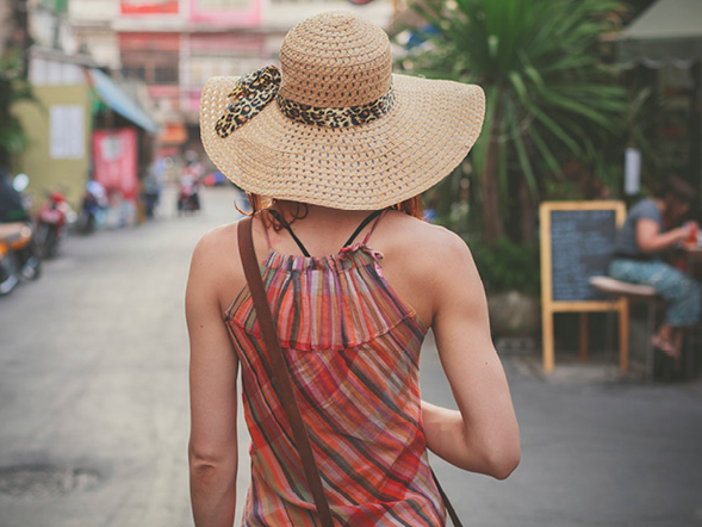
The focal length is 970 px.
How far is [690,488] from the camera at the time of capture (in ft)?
15.9

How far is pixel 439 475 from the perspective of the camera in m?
5.08

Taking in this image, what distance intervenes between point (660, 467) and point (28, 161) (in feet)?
65.7

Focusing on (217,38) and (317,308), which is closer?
(317,308)

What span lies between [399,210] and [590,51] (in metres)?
7.94

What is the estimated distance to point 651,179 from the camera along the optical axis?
9.07 metres

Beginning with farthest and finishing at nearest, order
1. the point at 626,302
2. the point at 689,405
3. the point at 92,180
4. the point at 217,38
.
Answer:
the point at 217,38
the point at 92,180
the point at 626,302
the point at 689,405

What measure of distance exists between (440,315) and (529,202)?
26.2 ft

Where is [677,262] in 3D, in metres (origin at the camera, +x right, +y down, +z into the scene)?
(2.51, 0.00, 7.60)

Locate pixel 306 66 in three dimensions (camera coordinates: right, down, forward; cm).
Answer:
(-8, -34, 166)

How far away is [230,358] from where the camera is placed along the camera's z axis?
1.75 meters

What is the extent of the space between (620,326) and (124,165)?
1981 centimetres

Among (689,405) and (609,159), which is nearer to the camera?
(689,405)

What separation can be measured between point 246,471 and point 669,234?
3908 mm

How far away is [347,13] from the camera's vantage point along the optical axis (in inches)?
66.6

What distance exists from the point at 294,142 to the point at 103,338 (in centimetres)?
782

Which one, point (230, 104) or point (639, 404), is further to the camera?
point (639, 404)

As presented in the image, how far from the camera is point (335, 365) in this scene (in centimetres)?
165

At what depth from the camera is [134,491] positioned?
4733 mm

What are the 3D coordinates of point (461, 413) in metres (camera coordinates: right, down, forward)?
(0.19, 0.26, 1.70)

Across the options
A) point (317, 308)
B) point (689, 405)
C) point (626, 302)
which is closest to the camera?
point (317, 308)

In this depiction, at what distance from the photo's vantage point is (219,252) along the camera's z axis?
5.53ft

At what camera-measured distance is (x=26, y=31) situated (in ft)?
78.3
